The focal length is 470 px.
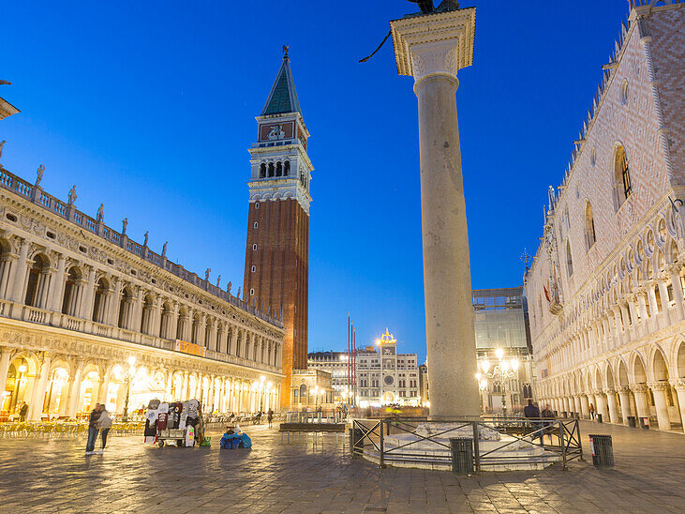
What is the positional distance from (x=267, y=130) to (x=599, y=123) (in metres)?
57.7

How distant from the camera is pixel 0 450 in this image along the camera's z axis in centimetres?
1369

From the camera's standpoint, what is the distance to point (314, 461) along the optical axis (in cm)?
1188

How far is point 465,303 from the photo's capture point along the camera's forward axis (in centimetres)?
1150

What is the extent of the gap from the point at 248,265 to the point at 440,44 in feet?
198

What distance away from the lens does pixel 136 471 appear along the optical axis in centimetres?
1001

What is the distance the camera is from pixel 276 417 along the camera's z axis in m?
44.9

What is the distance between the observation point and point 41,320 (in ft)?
80.0

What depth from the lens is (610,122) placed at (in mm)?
28586

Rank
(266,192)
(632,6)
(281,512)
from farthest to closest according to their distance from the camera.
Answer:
(266,192) → (632,6) → (281,512)

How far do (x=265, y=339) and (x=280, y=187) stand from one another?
25435 millimetres

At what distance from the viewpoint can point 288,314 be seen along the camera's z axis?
6789cm

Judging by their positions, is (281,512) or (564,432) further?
(564,432)

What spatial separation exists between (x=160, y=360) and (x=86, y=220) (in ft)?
36.9

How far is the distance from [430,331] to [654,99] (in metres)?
18.1

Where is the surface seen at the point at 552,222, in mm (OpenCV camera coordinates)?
(22015, -3517, 49879)

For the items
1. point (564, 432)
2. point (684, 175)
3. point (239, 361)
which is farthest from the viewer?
point (239, 361)

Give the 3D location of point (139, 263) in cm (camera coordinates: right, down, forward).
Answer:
(-1413, 47, 3295)

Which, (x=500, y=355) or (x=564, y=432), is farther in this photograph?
(x=500, y=355)

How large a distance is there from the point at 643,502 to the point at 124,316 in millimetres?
31892

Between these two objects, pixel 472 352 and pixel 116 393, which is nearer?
pixel 472 352

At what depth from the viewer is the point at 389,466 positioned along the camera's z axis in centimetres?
1061

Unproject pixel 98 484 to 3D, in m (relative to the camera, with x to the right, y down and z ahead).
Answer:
(-4.26, 3.98, 8.16)
